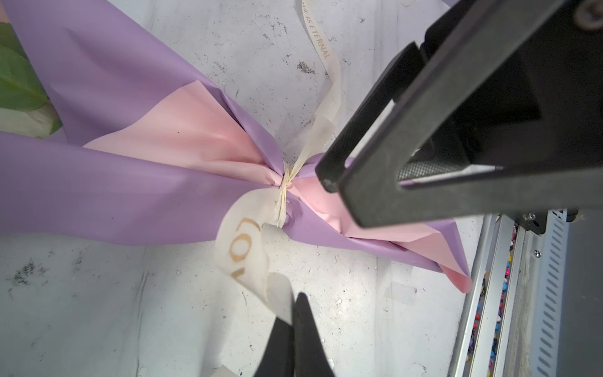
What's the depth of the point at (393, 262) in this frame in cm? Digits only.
25.3
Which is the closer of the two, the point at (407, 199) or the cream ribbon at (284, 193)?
point at (407, 199)
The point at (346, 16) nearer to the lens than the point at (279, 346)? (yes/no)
No.
